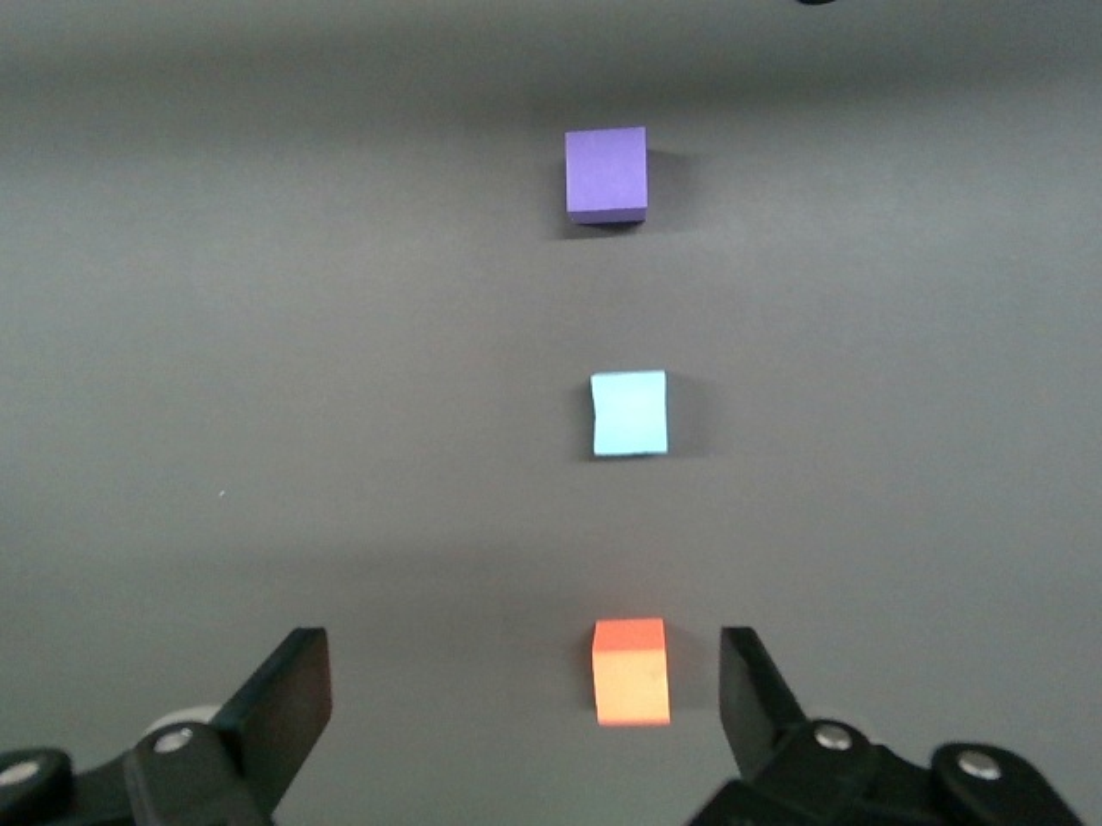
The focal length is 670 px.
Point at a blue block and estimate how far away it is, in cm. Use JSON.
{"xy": [629, 400], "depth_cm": 54.2}
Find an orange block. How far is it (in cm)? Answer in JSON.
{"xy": [629, 646], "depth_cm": 56.2}
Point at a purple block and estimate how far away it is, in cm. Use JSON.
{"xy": [606, 159], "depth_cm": 50.7}
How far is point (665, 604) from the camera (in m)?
0.602
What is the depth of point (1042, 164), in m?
0.523
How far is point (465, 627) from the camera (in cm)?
62.7
